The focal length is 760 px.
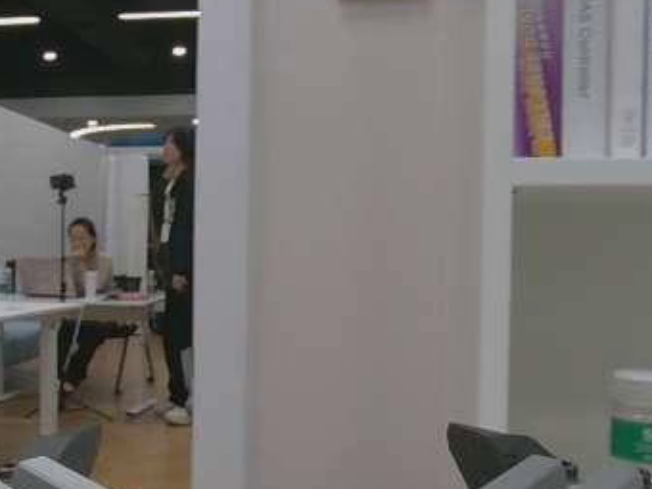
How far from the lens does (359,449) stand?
0.753 m

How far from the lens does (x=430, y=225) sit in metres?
0.750

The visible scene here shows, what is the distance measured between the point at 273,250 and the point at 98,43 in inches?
263.26

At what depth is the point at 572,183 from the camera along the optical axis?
50.3cm

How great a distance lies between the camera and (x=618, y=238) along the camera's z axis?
72.7cm

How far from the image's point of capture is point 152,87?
688.0 centimetres

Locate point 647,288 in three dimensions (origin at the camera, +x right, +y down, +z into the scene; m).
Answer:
(0.289, 0.041, 0.727)

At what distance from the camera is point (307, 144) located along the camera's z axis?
0.760 m

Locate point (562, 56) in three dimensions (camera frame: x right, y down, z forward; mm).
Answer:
(164, -132, 560)

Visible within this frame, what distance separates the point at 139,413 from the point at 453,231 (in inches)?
159.71

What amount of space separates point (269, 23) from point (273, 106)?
0.083m

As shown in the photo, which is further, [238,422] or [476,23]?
[238,422]

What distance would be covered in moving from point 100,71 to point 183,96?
2.675 ft

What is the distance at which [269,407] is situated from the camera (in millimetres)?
761

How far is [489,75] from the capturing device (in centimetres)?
50.2

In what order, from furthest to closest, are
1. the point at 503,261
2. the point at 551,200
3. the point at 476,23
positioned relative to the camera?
the point at 551,200, the point at 476,23, the point at 503,261

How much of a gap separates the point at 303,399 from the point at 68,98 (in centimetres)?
677.3

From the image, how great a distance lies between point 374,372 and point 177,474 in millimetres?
2856

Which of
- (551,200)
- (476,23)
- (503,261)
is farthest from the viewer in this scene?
(551,200)

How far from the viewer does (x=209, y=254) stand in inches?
29.94

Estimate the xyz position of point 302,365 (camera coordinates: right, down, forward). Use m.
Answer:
(-0.026, 0.121, 0.759)

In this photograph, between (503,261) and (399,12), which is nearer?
(503,261)
